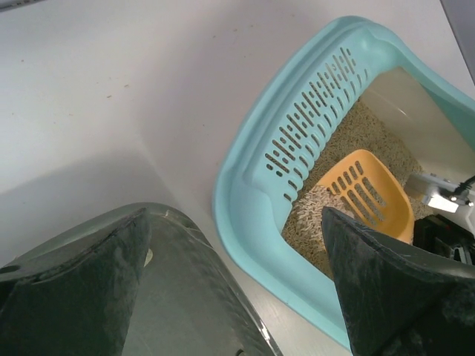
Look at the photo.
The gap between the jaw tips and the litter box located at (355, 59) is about 24.6 centimeters.
